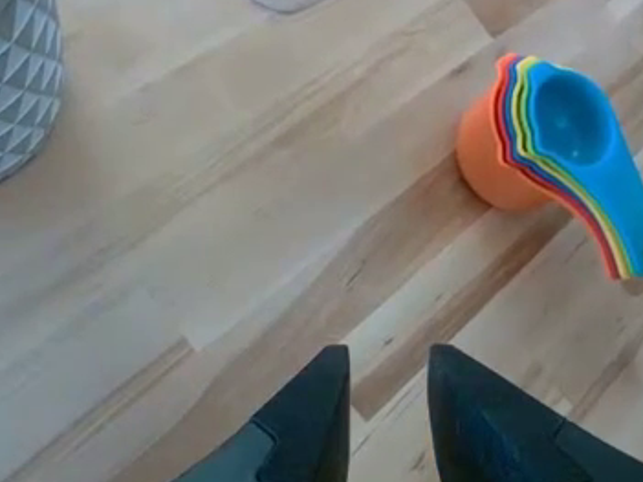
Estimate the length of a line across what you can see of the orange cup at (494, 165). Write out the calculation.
Real size ≈ 6.9 cm
Edges: (466, 112), (518, 210)
Size in the image = √((518 − 466)² + (210 − 112)²) = 111 px
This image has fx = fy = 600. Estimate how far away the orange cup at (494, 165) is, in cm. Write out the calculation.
Depth = focal length × real size / size in the image = 600 × 6.9 / 111 = 37.3 cm
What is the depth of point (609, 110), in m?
0.352
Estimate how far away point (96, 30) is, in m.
0.326
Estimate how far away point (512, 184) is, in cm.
34.8
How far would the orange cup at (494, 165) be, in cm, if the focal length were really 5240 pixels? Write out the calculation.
Depth = focal length × real size / size in the image = 5240 × 6.9 / 111 = 325.7 cm
